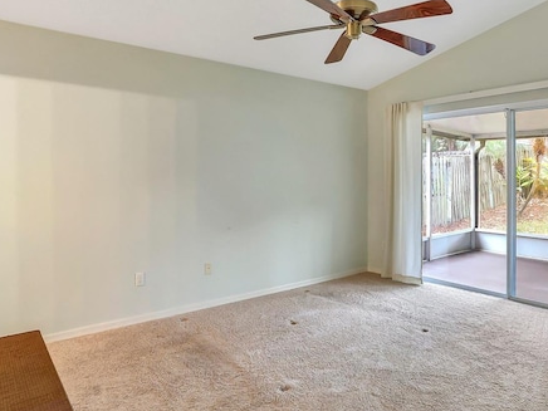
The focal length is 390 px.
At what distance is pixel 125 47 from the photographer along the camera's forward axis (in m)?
3.68

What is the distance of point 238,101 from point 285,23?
3.58 feet

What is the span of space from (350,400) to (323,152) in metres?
3.23

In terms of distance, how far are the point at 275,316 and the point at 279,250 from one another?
3.31ft

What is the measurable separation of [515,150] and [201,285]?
12.2 feet

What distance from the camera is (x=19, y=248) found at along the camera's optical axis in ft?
11.0

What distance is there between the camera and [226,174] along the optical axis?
14.1 feet

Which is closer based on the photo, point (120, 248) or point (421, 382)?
point (421, 382)

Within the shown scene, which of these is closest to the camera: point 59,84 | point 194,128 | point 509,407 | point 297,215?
point 509,407

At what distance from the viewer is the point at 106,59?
3596 mm

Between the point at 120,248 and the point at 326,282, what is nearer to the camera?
the point at 120,248

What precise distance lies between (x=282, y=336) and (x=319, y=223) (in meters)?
1.94

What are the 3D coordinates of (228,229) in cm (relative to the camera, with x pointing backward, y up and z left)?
(-436, -25, 48)

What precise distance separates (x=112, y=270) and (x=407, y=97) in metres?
3.92

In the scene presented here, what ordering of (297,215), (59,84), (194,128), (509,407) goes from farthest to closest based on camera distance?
(297,215) > (194,128) > (59,84) > (509,407)

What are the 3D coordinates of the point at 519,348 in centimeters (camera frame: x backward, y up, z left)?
(-298, -113, -194)

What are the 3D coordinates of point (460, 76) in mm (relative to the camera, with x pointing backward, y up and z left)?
(-4324, 1507, -2175)

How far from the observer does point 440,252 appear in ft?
17.2

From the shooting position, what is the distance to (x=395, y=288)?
4.68 metres

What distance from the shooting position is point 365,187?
5484 millimetres

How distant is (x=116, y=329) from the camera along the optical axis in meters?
3.73

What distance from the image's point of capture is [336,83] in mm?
5049

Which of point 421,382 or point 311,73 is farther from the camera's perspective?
point 311,73
